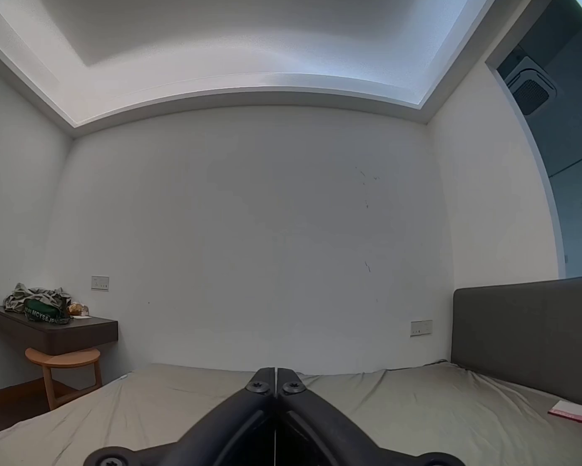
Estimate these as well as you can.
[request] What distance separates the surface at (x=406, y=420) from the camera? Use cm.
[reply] approx. 62.3 centimeters
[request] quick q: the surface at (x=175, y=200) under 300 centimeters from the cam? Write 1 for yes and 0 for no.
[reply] 1
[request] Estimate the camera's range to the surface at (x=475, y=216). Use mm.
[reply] approx. 1244 millimeters
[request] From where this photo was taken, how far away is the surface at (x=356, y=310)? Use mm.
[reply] approx. 1326 millimeters
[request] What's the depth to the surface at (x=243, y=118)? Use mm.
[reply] approx. 1626 millimeters
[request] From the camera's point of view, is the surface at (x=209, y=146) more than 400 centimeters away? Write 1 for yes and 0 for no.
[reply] 0
